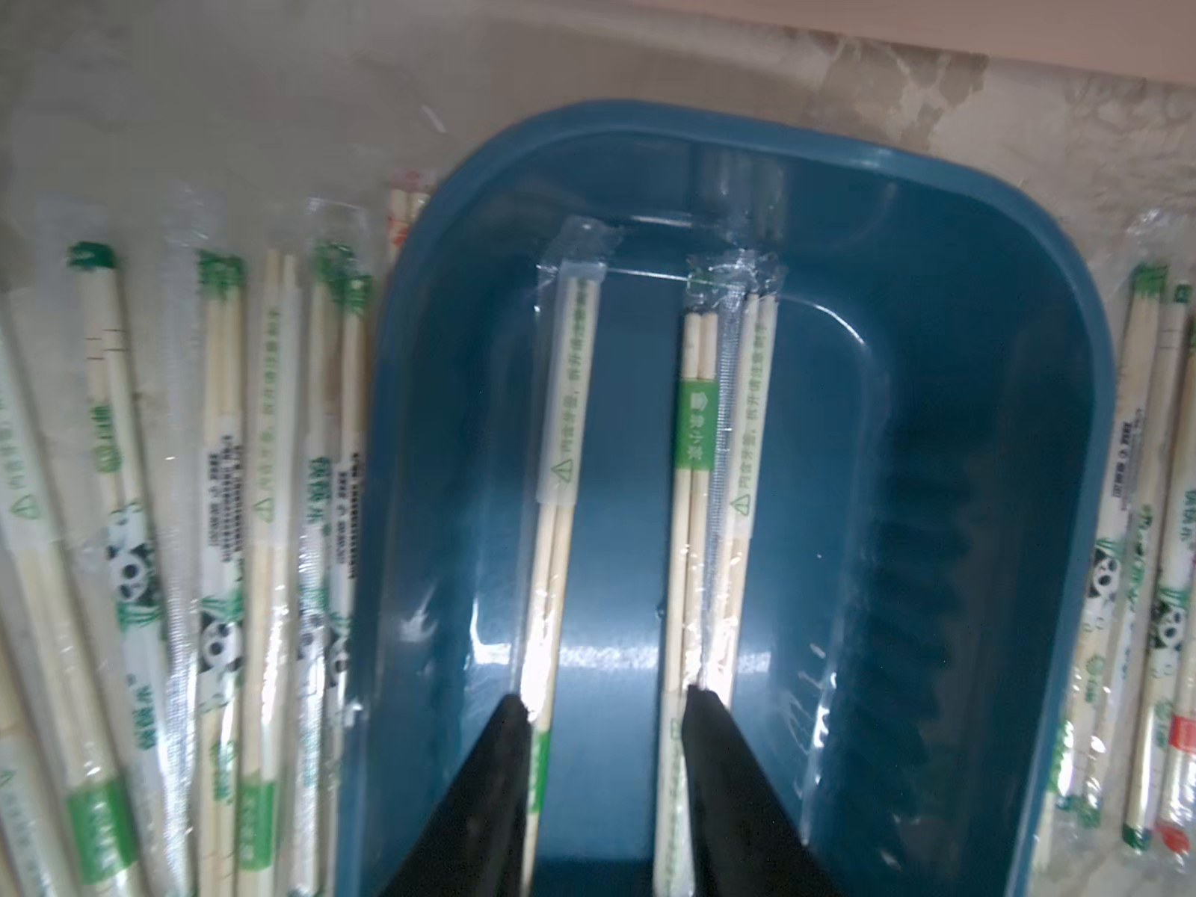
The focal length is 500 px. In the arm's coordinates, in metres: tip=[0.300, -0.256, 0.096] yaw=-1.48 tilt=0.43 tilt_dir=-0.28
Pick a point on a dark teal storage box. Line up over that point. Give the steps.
Dark teal storage box: pixel (940, 403)
Where the gripper would land: (582, 592)
Offset right in the picture ≈ 0.106 m
Offset up in the picture ≈ 0.055 m
Picture right, in the arm's axes = (cos(yaw), sin(yaw)) = (cos(-1.48), sin(-1.48)) = (0.091, -0.996)
Picture up, in the arm's axes = (-sin(yaw), cos(yaw)) = (0.996, 0.091)
Move = offset right × picture right + offset up × picture up = 0.106 × (0.091, -0.996) + 0.055 × (0.996, 0.091) = (0.064, -0.101) m
New position = tip + move = (0.300, -0.256) + (0.064, -0.101) = (0.364, -0.357) m
Length of the move = √(0.064² + (-0.101)²) = 0.120 m
Already lined up (within 0.02 m)? 0.120 ≥ 0.02, so no
